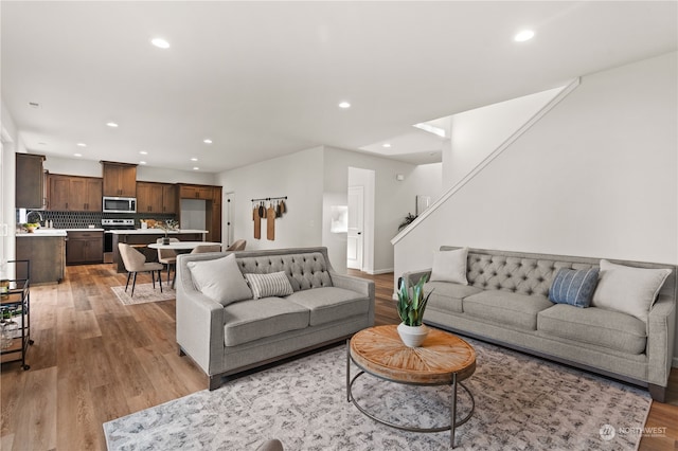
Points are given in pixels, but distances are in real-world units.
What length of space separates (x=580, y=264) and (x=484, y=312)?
1.06 meters

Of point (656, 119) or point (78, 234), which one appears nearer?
point (656, 119)

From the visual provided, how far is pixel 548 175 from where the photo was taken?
3570mm

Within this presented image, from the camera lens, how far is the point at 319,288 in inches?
138

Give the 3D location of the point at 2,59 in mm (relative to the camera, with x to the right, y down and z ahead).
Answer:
(-3103, -1529, 3051)

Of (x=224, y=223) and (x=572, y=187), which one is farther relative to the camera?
(x=224, y=223)

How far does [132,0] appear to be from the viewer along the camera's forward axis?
7.18ft

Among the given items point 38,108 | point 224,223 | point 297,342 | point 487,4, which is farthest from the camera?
point 224,223

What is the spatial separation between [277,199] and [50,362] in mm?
5270

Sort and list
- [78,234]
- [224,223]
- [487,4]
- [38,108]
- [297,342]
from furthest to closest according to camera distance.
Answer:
[224,223], [78,234], [38,108], [297,342], [487,4]

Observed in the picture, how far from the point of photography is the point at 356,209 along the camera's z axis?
8.05 meters

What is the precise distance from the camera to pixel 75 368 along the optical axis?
2697 mm

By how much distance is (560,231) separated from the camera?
3471mm

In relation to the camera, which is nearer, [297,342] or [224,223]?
[297,342]

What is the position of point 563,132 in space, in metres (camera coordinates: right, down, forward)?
(2.36, -0.98, 3.48)

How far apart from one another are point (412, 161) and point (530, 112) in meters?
3.16

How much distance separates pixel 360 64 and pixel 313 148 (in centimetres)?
366

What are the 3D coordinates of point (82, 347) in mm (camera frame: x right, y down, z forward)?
(-2432, 1158, 3131)

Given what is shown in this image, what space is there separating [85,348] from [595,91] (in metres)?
5.53

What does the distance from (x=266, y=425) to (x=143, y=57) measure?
10.4 ft

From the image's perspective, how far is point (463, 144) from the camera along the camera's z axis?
583 cm

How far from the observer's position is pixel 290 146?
655cm

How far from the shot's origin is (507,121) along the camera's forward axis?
17.4ft
